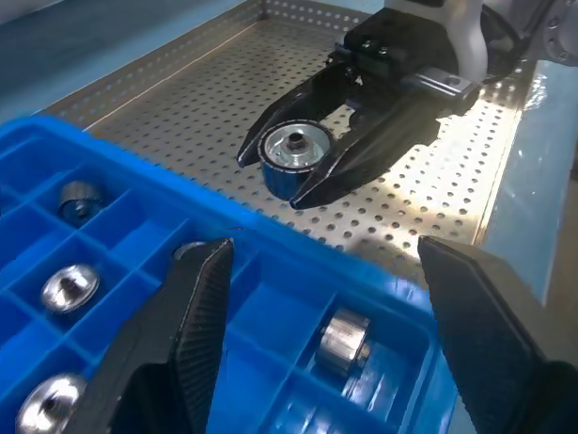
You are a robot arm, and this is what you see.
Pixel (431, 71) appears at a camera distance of 17.0 centimeters.
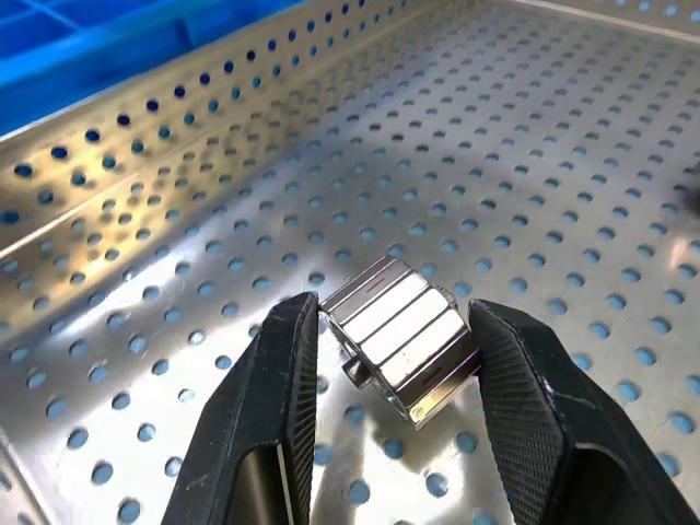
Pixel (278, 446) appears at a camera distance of 6.0 centimeters.
